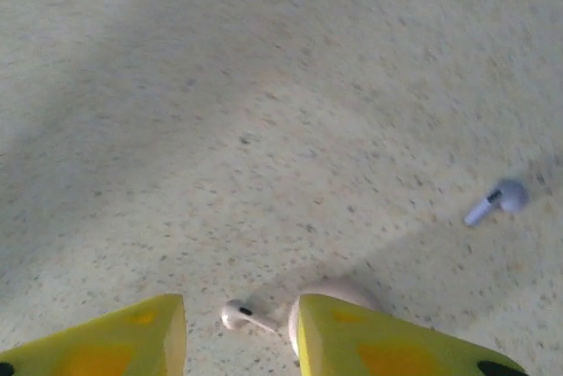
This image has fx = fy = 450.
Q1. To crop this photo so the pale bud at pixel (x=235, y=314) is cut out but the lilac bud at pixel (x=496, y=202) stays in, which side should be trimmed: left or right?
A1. Left.

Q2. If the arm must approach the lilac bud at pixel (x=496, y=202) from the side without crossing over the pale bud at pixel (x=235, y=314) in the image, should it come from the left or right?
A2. Right.

